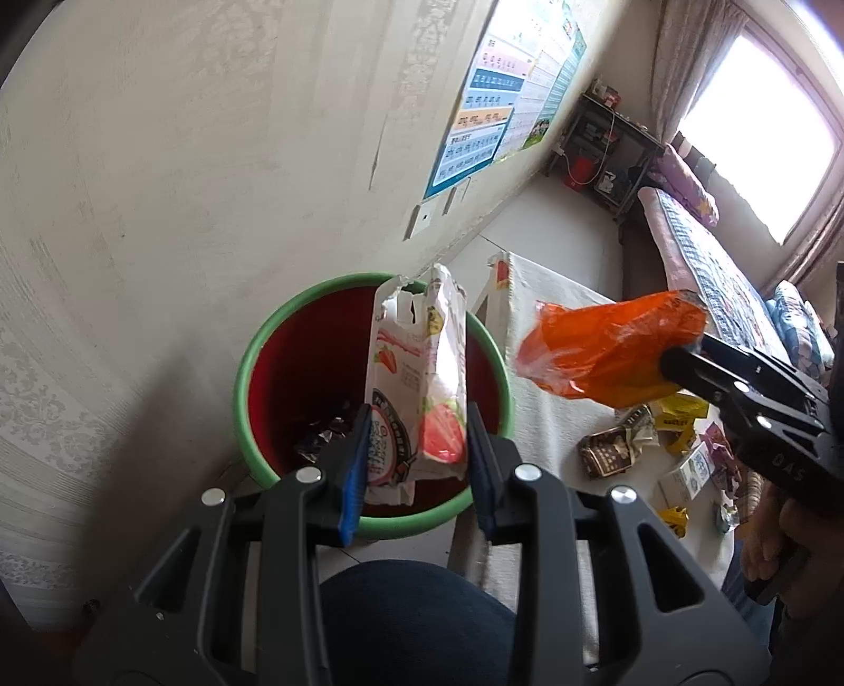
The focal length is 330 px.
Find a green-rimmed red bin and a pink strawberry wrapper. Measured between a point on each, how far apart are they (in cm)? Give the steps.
Green-rimmed red bin: at (303, 363), depth ≈ 35.9 cm
Pink strawberry wrapper: at (417, 336), depth ≈ 12.3 cm
Offset across the image ≈ 13.9 cm
Depth offset = 35.9 - 12.3 = 23.6 cm
Total distance = sqrt(offset across the image^2 + depth offset^2) = sqrt(13.9^2 + 23.6^2) = 27.4 cm
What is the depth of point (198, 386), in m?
0.327
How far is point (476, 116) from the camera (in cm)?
55.7
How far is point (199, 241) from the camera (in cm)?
22.6
